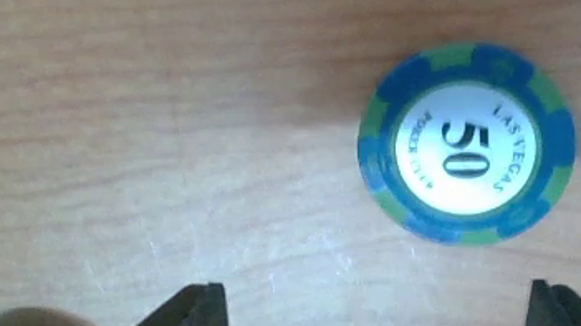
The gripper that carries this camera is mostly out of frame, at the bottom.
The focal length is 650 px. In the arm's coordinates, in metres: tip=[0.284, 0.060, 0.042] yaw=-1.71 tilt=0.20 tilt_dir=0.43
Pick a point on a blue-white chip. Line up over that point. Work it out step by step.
Blue-white chip: pixel (469, 139)
Spot straight below the gripper: (395, 215)
Error right in the image ≈ 0.014 m
Error up in the image ≈ 0.016 m
Image right, in the arm's axes = (cos(yaw), sin(yaw)) = (cos(-1.71), sin(-1.71)) = (-0.139, -0.990)
Image up, in the arm's axes = (-sin(yaw), cos(yaw)) = (0.990, -0.139)
Move = error right * image right + error up * image up = 0.014 * (-0.139, -0.990) + 0.016 * (0.990, -0.139) = (0.014, -0.016) m
Target = tip + move = (0.284, 0.060) + (0.014, -0.016) = (0.298, 0.044) m
Length of the move = sqrt(0.014^2 + (-0.016)^2) = 0.021 m
Lined up to begin with (within 0.02 m)? 0.021 >= 0.02, so no
